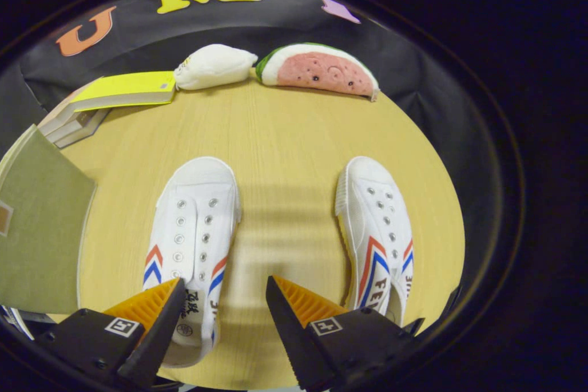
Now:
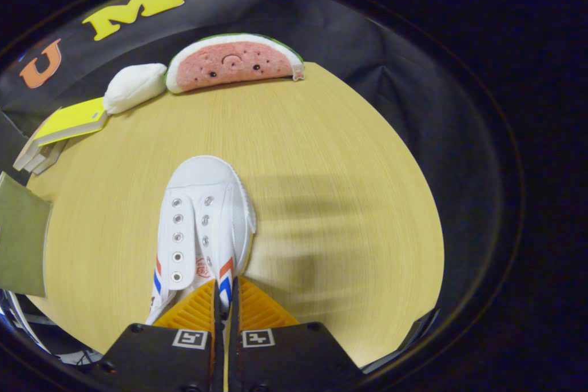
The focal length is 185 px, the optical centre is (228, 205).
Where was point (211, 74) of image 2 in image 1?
[314, 77]
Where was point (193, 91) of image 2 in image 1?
[285, 87]
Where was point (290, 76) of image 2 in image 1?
[368, 96]
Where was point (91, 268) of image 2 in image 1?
hidden
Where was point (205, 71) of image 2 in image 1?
[310, 73]
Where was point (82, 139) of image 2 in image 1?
[138, 111]
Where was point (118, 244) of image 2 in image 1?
[270, 237]
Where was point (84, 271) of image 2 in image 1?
hidden
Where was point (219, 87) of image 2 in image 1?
[309, 90]
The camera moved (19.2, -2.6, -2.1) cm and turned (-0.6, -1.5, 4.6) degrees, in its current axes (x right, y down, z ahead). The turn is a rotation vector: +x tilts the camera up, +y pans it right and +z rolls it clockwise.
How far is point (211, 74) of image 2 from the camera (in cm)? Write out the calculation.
Same point in image 1: (314, 77)
Lens distortion: too large to triangulate
Depth ≈ 26.8 cm
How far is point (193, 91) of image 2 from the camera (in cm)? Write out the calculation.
Same point in image 1: (285, 87)
Lens distortion: too large to triangulate
Depth ≈ 33.3 cm
